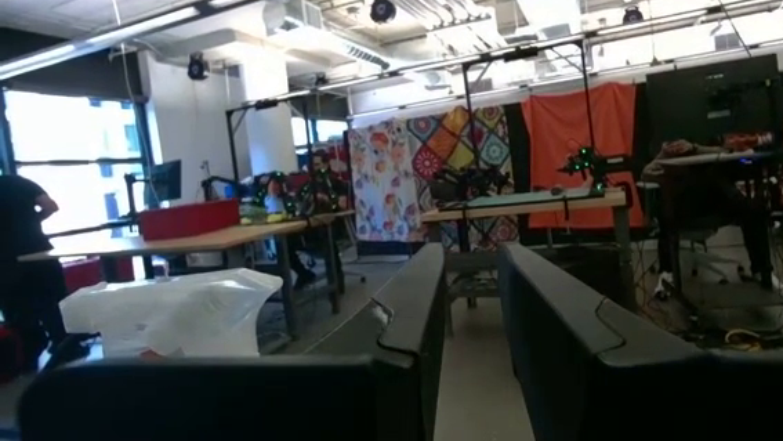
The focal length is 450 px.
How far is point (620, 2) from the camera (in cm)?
479.4
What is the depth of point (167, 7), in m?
3.73
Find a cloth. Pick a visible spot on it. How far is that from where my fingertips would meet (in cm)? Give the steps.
Where the fingertips would meet: pixel (483, 267), depth ≈ 10.9 cm
Cloth: pixel (384, 191), depth ≈ 526.1 cm
Forward = object depth − fingertip depth = 526.1 − 10.9 = 515.2 cm
Right of the fingertips ≈ -65.4 cm
Down from the fingertips ≈ -0.5 cm
Distance = √(forward² + right² + down²) = √(515.2² + (-65.4)² + (-0.5)²) = 519.3 cm
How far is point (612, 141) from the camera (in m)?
4.49
